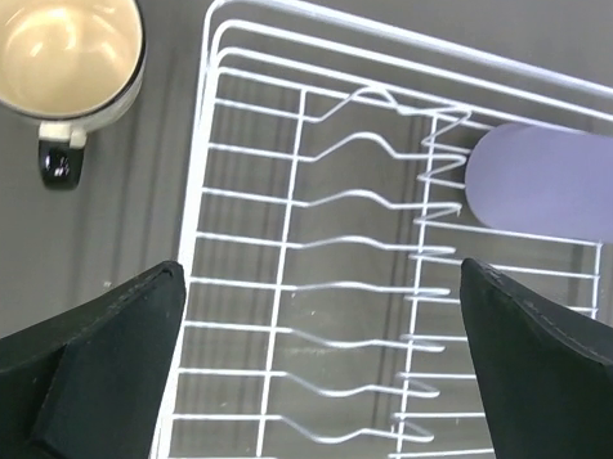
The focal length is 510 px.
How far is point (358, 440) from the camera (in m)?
0.395
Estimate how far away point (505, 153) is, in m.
0.364
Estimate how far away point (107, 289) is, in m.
0.331
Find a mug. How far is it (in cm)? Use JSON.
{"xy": [45, 23], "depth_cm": 30.5}
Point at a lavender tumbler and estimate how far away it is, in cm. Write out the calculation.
Position in the image: (546, 181)
Opposite edges: (571, 236), (585, 134)
Size in the image = sqrt((585 - 571)^2 + (236 - 134)^2) = 103 px
Actual size: about 6.6 cm
Distance from the camera = focal length * actual size / size in the image = 510 * 6.6 / 103 = 32.7 cm
